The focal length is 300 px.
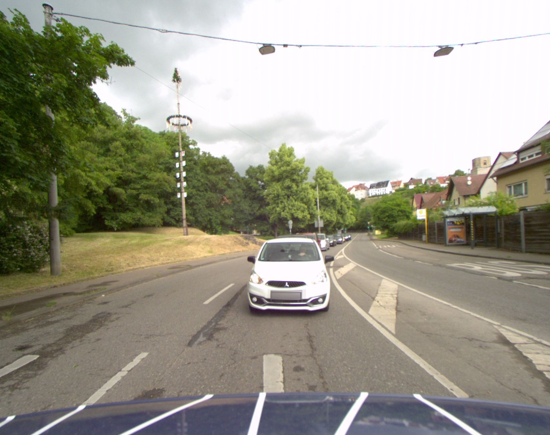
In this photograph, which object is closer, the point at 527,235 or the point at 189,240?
the point at 527,235

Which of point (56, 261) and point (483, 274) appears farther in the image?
point (483, 274)

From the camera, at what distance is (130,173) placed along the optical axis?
119 ft

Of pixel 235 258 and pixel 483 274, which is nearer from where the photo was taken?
pixel 483 274

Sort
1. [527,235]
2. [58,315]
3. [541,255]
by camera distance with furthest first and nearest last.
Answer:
[527,235] → [541,255] → [58,315]

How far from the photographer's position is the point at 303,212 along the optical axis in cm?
4427

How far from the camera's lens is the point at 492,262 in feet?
45.9

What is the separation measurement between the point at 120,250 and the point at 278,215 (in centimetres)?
2888

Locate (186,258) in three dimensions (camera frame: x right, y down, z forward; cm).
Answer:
(-581, 263, 1913)

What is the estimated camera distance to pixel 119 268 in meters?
13.3

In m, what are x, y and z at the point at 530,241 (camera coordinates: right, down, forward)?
(12.34, 1.22, 15.07)

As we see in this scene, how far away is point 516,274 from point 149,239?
26703 millimetres

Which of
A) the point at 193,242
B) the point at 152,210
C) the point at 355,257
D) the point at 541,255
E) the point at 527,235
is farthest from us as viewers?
the point at 152,210

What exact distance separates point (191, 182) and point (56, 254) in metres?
39.2

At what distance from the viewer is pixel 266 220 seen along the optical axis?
66.4 meters

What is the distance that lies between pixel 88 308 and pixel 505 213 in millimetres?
21000

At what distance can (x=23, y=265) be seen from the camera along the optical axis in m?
10.8

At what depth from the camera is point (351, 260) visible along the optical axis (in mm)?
17282

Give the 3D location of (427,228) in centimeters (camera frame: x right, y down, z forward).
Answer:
(1502, 121, 3061)

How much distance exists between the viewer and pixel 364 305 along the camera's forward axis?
267 inches

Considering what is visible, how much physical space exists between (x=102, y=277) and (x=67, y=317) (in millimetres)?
5450

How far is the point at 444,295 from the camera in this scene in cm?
772

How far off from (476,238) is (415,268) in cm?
1171
